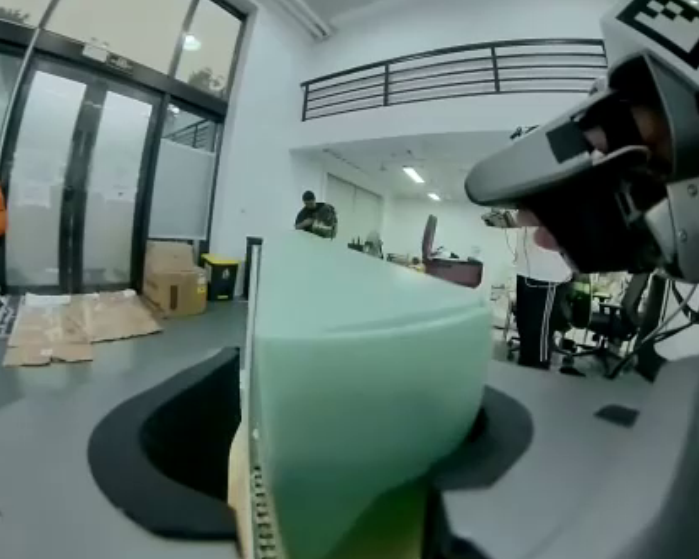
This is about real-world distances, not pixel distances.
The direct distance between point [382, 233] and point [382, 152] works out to 3.75 m.
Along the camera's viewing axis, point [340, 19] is 2.92 m out.
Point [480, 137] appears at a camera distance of 2.60 m.
